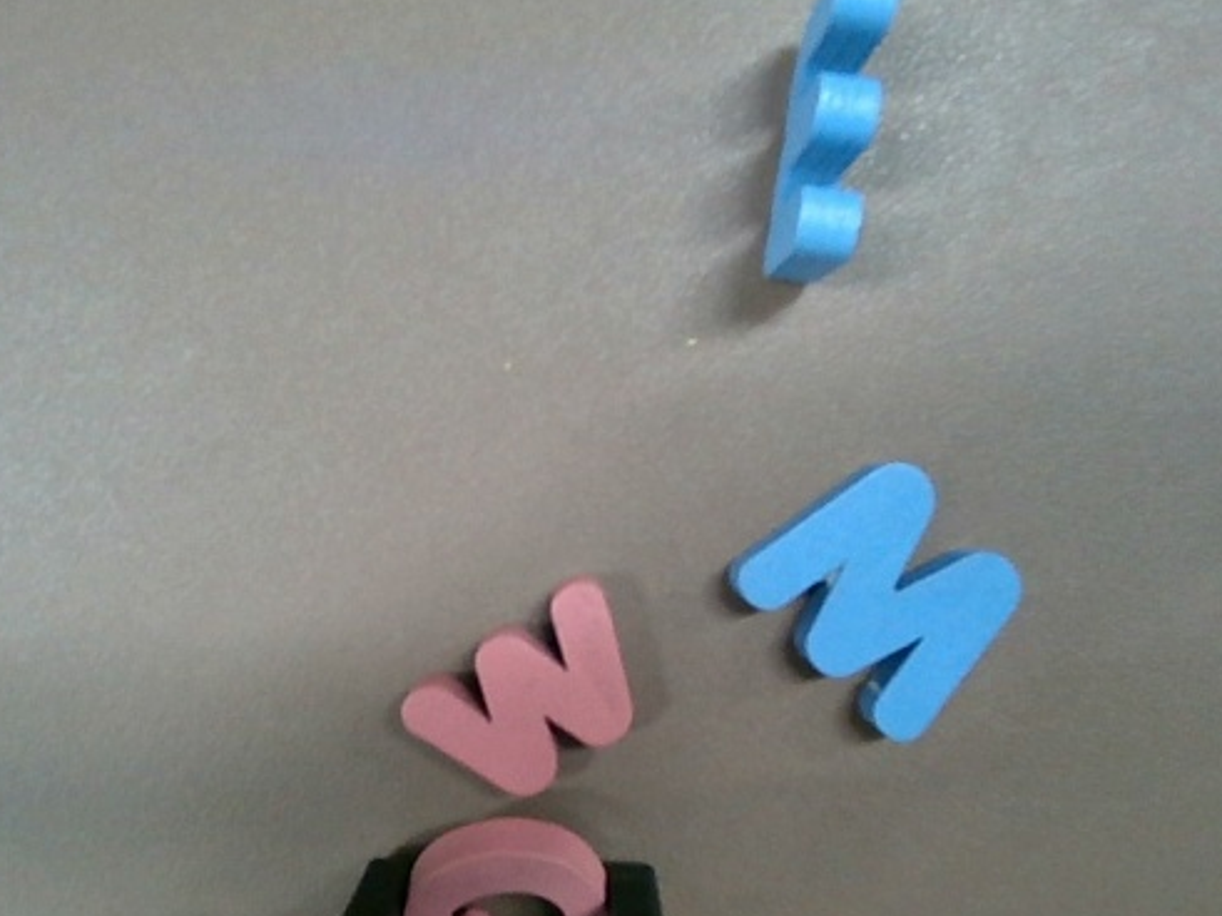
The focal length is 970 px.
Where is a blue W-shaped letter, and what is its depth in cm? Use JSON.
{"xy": [919, 628], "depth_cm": 14.5}
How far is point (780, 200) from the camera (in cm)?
13.7
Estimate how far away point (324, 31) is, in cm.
13.8
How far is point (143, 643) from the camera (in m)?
0.151
